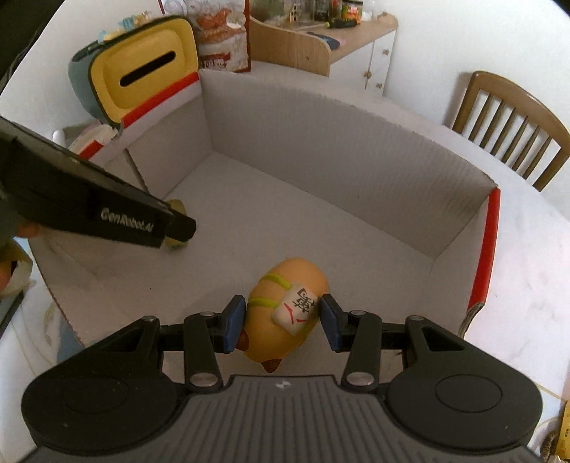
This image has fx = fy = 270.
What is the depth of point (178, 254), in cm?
22.7
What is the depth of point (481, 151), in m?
0.318
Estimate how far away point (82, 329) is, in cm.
9.5
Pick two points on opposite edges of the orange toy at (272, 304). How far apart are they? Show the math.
True size ≈ 3.5 cm
Endpoints: (253, 289), (309, 332)
Apparent size = √((309 - 253)² + (332 - 289)²) = 71 px
